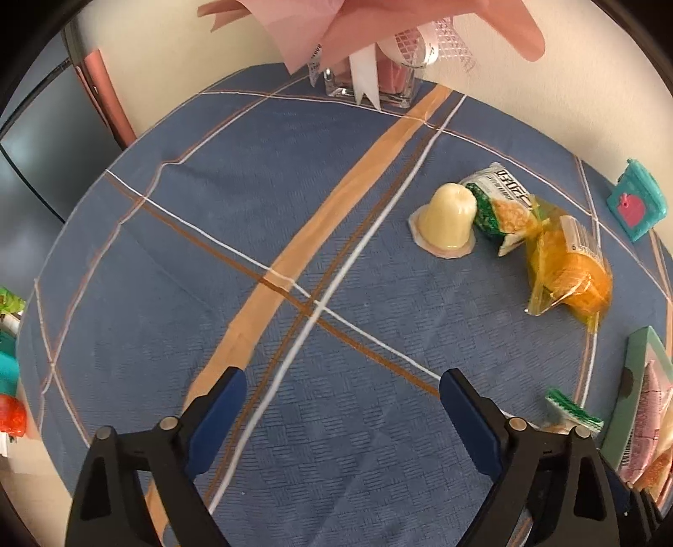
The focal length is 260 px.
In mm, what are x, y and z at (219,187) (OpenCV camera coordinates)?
(-106, -95, 194)

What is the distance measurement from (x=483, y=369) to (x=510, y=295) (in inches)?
2.18

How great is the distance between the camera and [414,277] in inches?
6.08

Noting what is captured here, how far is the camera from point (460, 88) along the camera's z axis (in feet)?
0.870

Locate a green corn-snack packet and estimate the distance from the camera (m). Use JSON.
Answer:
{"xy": [503, 206], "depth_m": 0.144}

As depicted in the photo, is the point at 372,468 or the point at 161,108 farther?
the point at 161,108

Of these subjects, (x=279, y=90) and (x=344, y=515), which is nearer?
(x=344, y=515)

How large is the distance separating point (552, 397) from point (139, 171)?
46.8cm

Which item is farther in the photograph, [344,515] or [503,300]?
[503,300]

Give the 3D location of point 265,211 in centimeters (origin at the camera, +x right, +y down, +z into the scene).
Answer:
(-5.6, -6.3, 17.9)

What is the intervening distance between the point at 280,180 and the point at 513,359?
21.4 centimetres

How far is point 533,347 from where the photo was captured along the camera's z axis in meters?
0.133

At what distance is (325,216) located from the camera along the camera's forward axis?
17.4cm

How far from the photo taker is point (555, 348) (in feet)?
0.429

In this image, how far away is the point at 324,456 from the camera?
0.116m

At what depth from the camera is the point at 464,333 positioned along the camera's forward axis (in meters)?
0.139

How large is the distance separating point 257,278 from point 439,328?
4.52 inches

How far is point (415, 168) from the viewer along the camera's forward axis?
19.1 centimetres
